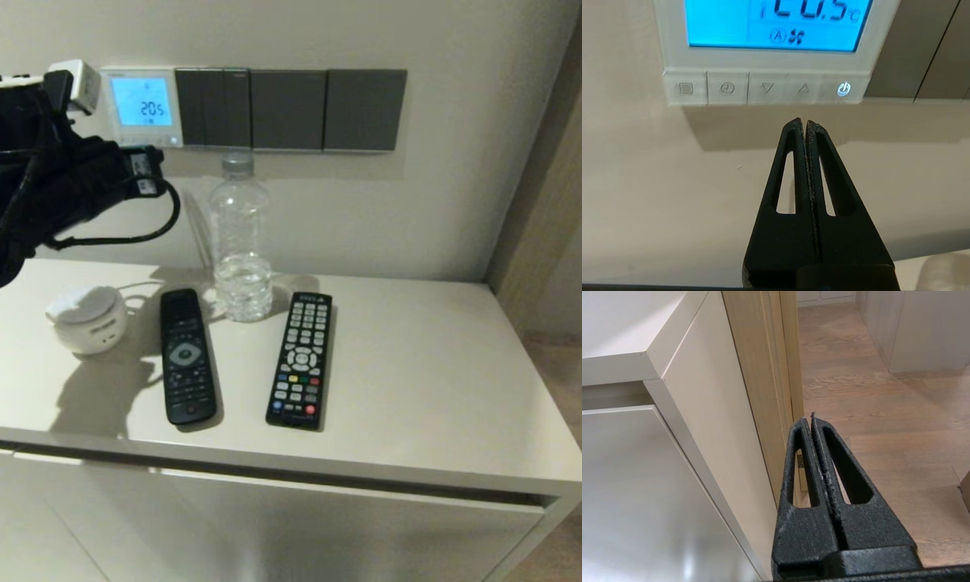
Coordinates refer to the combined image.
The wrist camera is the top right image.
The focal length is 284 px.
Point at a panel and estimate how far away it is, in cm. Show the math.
Pixel: (772, 62)
Opposite edges: (660, 41), (884, 41)
Apparent size = 884 - 660 = 224 px
Actual size ≈ 8.4 cm
Depth = focal length × actual size / apparent size = 284 × 8.4 / 224 = 10.7 cm
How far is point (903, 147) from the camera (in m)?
0.188
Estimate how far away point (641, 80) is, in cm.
12.2
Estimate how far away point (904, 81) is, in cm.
13.0
